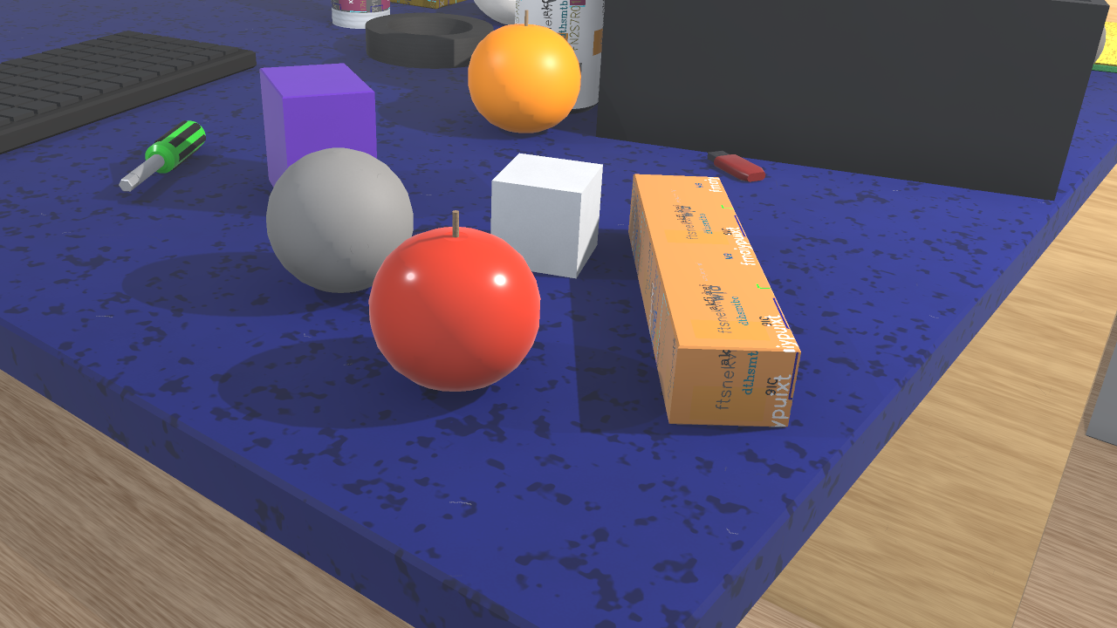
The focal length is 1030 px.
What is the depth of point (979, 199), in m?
0.646
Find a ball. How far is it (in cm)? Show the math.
Position in the image: (338, 219)
Opposite edges: (292, 273), (381, 162)
Span in pixels = √((381 − 292)² + (273 − 162)²) = 142 px
True span ≈ 6.4 cm
Distance = focal length × true span / span in pixels = 1030 × 6.4 / 142 = 46.4 cm
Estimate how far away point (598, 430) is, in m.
0.393
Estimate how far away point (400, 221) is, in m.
0.464
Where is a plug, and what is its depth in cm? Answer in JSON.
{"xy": [736, 166], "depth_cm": 65.8}
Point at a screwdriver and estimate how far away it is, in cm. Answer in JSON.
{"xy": [167, 153], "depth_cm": 60.7}
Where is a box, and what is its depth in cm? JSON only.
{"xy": [709, 307], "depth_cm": 41.3}
